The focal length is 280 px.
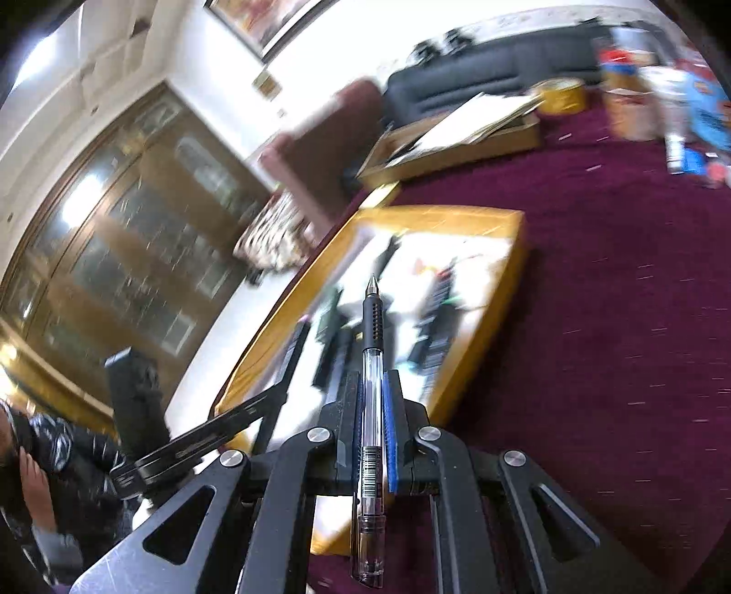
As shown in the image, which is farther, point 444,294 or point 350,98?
point 350,98

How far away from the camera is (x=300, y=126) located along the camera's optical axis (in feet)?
3.770

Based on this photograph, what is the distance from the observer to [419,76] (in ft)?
3.639

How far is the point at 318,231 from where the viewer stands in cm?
154.9

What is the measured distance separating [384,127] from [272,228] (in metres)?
1.089

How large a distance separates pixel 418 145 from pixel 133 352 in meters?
0.504

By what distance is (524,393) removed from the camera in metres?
0.161

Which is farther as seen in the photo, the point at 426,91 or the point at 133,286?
the point at 133,286

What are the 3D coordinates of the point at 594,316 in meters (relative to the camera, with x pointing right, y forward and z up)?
(0.167, 0.156, -0.006)

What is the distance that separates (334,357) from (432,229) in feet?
0.562

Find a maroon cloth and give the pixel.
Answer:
(617, 296)

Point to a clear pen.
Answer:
(370, 392)

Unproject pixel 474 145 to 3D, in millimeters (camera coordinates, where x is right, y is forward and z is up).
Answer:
(153, 329, 231)

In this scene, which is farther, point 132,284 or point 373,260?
point 132,284

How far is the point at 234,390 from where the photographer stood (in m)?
0.285

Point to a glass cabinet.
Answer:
(128, 236)

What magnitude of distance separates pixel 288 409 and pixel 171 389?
10.391ft

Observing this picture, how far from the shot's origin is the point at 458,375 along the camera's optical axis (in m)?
0.167

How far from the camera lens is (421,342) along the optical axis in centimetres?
21.7

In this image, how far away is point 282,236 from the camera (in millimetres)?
1773
